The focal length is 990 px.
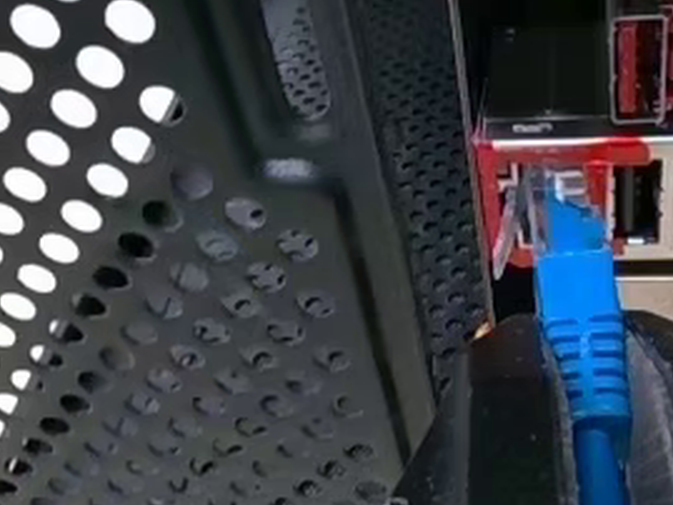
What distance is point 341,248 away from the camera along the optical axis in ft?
0.41

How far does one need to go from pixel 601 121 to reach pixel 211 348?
63mm

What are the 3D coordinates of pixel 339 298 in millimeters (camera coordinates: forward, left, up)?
(133, -1, -6)

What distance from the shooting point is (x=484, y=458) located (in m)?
0.07

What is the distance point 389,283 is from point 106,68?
1.71 inches

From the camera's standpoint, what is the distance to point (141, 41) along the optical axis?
109 millimetres

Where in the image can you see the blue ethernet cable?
(594, 411)

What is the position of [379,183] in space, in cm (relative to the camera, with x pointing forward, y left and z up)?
(11.9, -0.5, 0.8)

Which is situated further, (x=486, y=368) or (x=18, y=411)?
(x=18, y=411)

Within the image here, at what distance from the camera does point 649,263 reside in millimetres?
127

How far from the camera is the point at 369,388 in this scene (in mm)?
145

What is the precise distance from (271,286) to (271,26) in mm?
36

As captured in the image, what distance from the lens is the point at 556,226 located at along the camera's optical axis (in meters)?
0.12

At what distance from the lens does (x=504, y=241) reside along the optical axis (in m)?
0.12

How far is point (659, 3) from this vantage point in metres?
0.10

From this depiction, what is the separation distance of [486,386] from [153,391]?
0.278 feet

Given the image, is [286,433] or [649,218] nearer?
[649,218]

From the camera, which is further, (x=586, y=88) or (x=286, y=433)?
(x=286, y=433)
